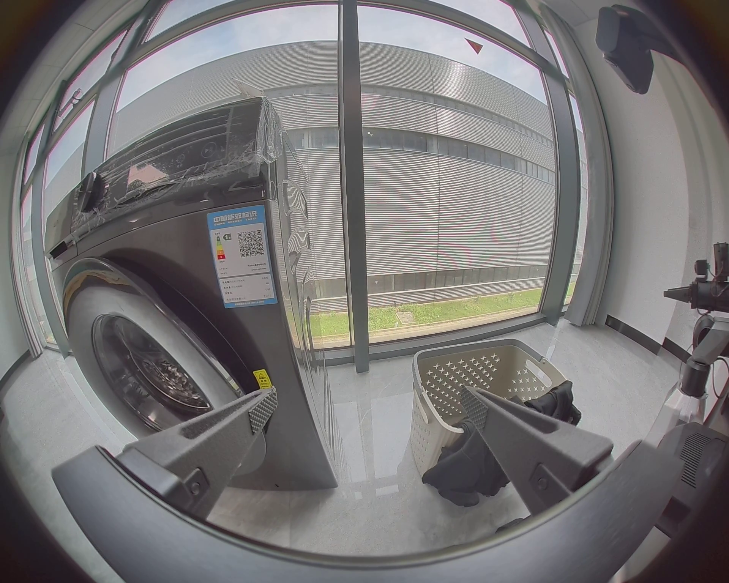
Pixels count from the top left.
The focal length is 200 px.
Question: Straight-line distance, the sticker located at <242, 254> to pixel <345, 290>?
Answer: 0.721 m

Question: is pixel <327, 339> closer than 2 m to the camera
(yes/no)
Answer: yes

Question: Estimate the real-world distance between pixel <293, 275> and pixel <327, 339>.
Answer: 0.768 m

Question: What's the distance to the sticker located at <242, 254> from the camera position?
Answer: 0.189 m

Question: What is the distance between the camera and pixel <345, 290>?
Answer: 0.908 m

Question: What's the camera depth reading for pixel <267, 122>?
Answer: 0.154 m

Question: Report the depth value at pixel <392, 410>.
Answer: 0.699 m

